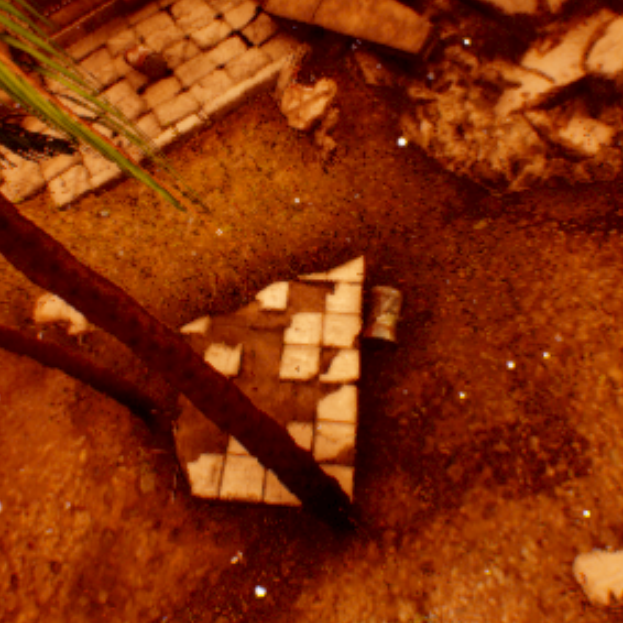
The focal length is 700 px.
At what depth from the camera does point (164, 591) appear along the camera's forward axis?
30.7ft

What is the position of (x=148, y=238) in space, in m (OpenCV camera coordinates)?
(-2.83, -1.30, 11.87)

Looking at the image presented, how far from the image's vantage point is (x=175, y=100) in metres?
13.6

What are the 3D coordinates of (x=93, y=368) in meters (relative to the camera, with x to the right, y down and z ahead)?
(-2.71, 0.66, 8.65)

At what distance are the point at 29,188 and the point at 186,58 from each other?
4.28 m

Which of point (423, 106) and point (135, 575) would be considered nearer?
point (135, 575)

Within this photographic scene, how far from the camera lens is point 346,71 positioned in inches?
510

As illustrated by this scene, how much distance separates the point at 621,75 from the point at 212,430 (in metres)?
7.91

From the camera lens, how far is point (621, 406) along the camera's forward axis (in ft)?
29.4

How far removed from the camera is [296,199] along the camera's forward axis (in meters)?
11.9

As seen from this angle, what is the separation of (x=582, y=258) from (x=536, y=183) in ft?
5.33

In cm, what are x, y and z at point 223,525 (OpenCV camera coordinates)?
(-119, 270, 960)

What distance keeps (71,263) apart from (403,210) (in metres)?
7.44

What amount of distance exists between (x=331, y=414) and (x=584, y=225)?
4.66 metres

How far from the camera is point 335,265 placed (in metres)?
11.6

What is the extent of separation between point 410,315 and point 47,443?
238 inches

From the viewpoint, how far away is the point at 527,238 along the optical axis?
10.7 meters

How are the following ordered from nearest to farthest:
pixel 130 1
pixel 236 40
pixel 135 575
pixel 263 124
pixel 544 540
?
1. pixel 544 540
2. pixel 135 575
3. pixel 263 124
4. pixel 236 40
5. pixel 130 1

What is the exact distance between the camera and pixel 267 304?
35.2 ft

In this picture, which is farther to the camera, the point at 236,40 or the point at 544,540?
the point at 236,40

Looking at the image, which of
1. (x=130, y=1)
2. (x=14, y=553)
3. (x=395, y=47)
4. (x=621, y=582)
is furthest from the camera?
(x=130, y=1)

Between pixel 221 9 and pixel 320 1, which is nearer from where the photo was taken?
pixel 320 1

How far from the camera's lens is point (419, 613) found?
8475 mm
